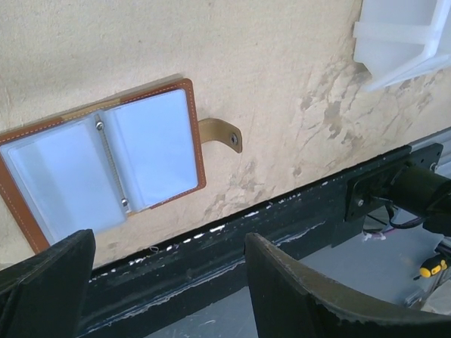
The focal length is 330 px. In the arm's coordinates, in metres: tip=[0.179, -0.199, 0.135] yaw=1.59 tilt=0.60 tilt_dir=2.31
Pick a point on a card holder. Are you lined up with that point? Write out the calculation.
Card holder: pixel (90, 166)
Where the gripper would land, going straight down: (100, 154)
Error right in the picture ~ -0.008 m
Error up in the picture ~ -0.009 m
Picture right, in the arm's axes = (cos(yaw), sin(yaw)) = (cos(1.59), sin(1.59)) = (-0.019, 1.000)
Picture up, in the arm's axes = (-sin(yaw), cos(yaw)) = (-1.000, -0.019)
Move = error right * picture right + error up * picture up = -0.008 * (-0.019, 1.000) + (-0.009) * (-1.000, -0.019) = (0.009, -0.008) m
Target = tip + move = (0.179, -0.199) + (0.009, -0.008) = (0.188, -0.207) m
Distance to move = sqrt(0.009**2 + (-0.008)**2) = 0.012 m
Lined up (within 0.02 m)? 0.012 < 0.02, so yes
